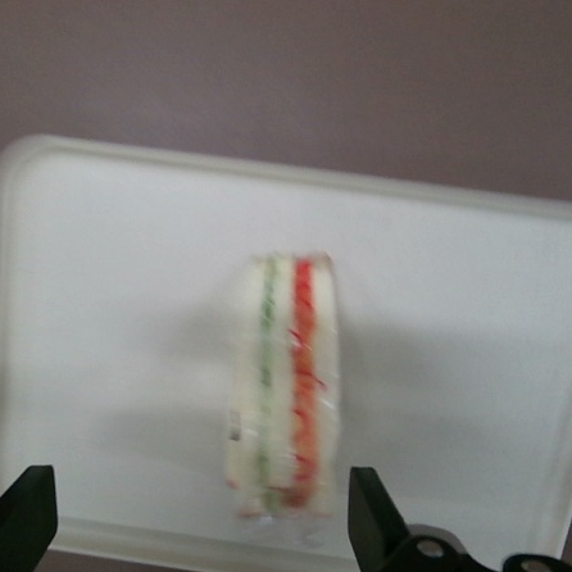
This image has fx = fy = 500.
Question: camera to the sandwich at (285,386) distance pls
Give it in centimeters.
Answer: 28.6

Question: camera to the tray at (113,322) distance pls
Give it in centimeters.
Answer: 31.2

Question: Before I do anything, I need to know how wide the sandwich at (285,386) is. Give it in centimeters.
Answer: 6.5

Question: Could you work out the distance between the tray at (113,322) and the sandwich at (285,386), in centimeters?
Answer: 11.5

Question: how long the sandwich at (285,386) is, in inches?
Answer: 6.1

